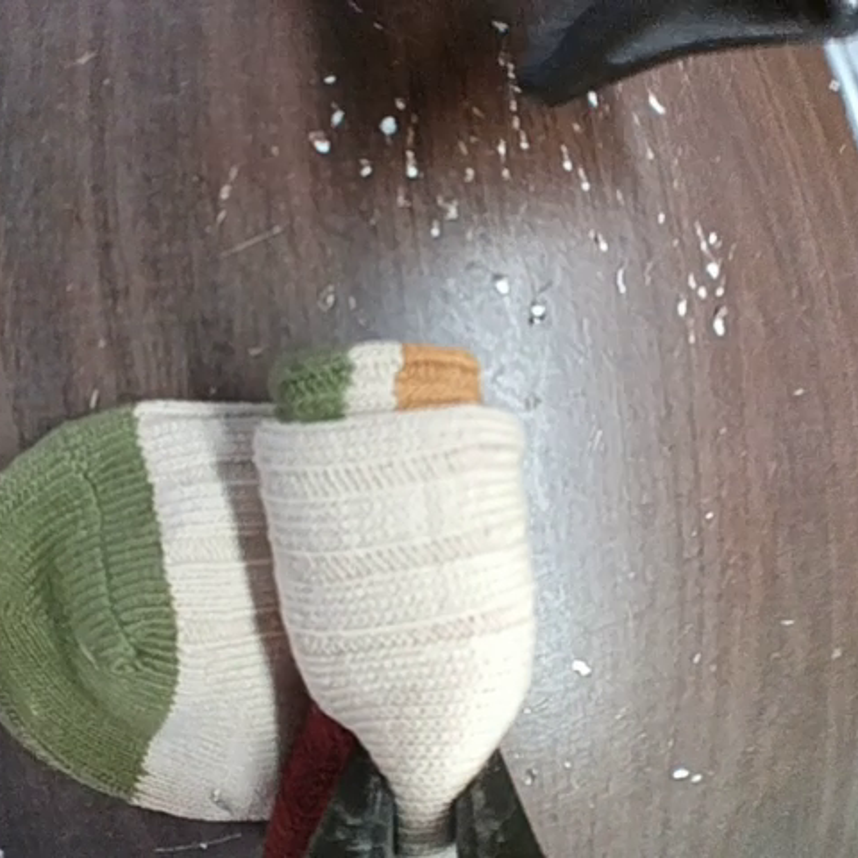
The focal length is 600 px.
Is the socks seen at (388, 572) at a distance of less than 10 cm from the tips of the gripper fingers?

yes

